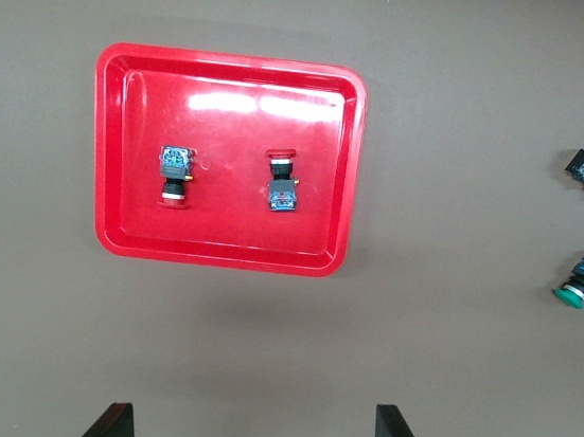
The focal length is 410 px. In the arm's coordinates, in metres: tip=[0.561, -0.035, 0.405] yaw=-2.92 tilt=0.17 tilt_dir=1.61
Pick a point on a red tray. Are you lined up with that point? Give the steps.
Red tray: at (232, 108)
Where the gripper would land: (283, 227)
Offset right in the image ~ -0.064 m
Offset up in the image ~ 0.156 m
Image right, in the arm's axes = (cos(yaw), sin(yaw)) = (cos(-2.92), sin(-2.92)) = (-0.976, -0.220)
Image up, in the arm's axes = (-sin(yaw), cos(yaw)) = (0.220, -0.976)
Move = offset right * image right + offset up * image up = -0.064 * (-0.976, -0.220) + 0.156 * (0.220, -0.976) = (0.097, -0.138) m
New position = tip + move = (0.561, -0.035) + (0.097, -0.138) = (0.658, -0.173) m
Length of the move = sqrt(0.097**2 + (-0.138)**2) = 0.169 m
Lined up (within 0.02 m)? 0.169 >= 0.02, so no
